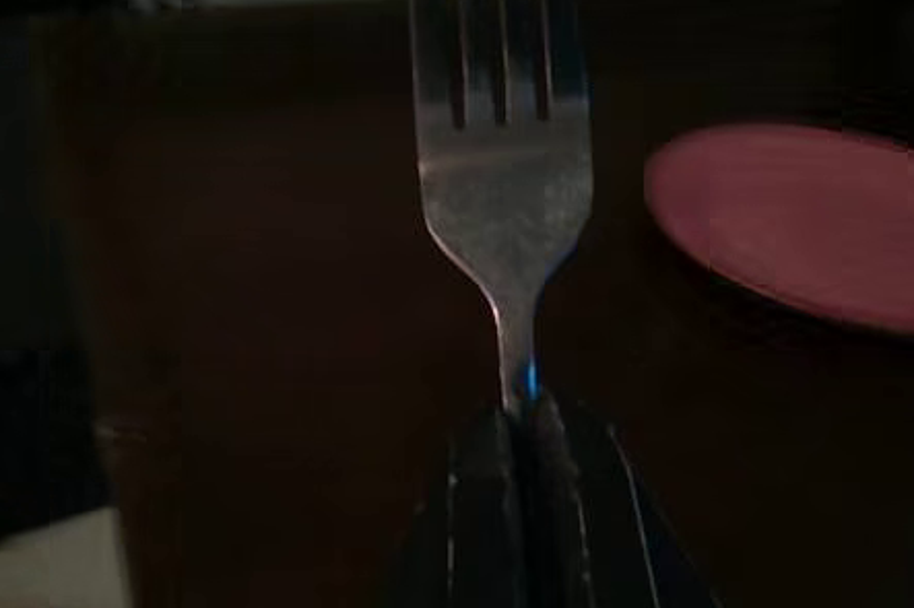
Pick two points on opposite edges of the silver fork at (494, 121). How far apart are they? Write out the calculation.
Actual size ≈ 2.5 cm
Opposite edges: (418, 126), (587, 117)
Size in the image = sqrt((587 - 418)^2 + (126 - 117)^2) = 169 px
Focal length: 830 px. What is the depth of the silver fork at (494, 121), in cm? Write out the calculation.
Distance from the camera = focal length * actual size / size in the image = 830 * 2.5 / 169 = 12.3 cm
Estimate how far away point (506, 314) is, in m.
0.114
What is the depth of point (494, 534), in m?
0.077
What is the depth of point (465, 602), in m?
0.072
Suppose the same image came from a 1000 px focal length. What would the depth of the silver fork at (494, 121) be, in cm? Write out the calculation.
Distance from the camera = focal length * actual size / size in the image = 1000 * 2.5 / 169 = 14.8 cm
